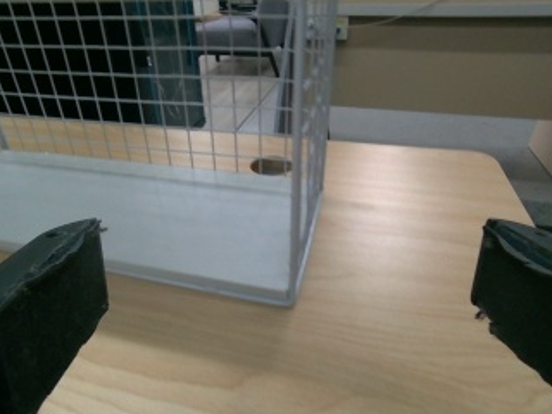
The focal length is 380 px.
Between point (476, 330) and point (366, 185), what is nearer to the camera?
point (476, 330)

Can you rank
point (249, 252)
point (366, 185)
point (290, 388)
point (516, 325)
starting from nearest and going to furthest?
point (516, 325) → point (290, 388) → point (249, 252) → point (366, 185)

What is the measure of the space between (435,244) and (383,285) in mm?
70

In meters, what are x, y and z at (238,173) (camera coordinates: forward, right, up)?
(0.386, -0.038, 0.035)

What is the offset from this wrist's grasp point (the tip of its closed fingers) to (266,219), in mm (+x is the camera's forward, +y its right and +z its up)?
(208, -11, -5)

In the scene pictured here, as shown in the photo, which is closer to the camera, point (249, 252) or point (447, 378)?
point (447, 378)

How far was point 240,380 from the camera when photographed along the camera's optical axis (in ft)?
0.693

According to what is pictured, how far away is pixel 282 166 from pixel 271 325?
21.3 centimetres

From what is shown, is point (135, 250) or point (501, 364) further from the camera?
point (135, 250)

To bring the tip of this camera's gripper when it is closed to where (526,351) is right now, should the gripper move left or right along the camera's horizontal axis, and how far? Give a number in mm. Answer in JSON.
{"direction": "right", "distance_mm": 45}

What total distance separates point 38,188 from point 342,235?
0.301m

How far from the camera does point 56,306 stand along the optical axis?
0.066 meters

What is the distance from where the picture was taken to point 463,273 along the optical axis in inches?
11.11

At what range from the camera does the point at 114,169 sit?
39.3cm

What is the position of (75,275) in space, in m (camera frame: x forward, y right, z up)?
(0.072, -0.040, -0.013)

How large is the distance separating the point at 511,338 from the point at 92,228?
0.090 metres

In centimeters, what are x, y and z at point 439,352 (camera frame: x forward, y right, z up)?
(22.7, 9.6, -8.6)

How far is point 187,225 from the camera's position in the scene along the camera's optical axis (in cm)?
31.3

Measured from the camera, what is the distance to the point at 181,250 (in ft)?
0.943

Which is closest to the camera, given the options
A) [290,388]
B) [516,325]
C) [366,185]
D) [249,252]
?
[516,325]

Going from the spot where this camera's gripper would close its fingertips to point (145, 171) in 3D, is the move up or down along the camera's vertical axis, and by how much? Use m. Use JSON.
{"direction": "up", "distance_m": 0.044}

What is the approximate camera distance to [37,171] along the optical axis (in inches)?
15.48

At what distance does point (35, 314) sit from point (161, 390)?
169 millimetres

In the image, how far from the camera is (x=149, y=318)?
0.811 feet

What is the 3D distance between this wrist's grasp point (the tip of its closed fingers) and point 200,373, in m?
0.143

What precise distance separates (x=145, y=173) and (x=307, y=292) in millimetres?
222

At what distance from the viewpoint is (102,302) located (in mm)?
83
